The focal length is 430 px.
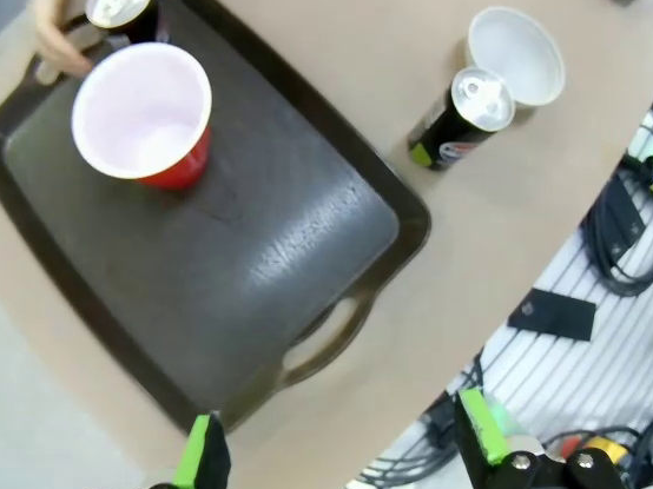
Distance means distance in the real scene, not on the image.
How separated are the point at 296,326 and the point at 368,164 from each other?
158 millimetres

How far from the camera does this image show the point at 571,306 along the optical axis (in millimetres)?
550

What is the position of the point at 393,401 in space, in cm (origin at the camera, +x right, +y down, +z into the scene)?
(6.3, 14.5, 37.6)

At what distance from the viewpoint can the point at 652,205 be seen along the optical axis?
60.2 cm

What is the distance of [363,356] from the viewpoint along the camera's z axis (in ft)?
1.227

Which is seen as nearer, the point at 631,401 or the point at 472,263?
the point at 472,263

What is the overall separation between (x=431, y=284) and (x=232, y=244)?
0.615 ft

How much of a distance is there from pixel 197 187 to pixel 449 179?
0.238 meters

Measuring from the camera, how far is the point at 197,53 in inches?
14.90

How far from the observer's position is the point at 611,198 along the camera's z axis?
56.4cm

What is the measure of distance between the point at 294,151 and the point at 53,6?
0.261 m

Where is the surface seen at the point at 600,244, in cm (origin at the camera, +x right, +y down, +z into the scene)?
(41.7, -0.1, 55.9)

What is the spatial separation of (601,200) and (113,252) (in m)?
0.652

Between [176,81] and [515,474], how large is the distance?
319 millimetres

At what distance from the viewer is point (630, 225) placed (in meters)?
0.569

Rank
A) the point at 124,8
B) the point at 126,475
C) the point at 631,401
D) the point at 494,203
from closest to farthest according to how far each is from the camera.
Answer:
1. the point at 124,8
2. the point at 126,475
3. the point at 494,203
4. the point at 631,401

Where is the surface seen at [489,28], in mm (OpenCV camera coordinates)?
(177, -231, 396)

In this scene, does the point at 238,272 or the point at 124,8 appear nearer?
the point at 124,8

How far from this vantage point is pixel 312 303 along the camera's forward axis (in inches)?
14.79

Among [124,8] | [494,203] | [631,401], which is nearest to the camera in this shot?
[124,8]

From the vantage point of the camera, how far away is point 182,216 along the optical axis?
36.4 centimetres

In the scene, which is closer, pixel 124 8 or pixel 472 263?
pixel 124 8

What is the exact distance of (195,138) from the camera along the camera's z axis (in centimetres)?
26.4
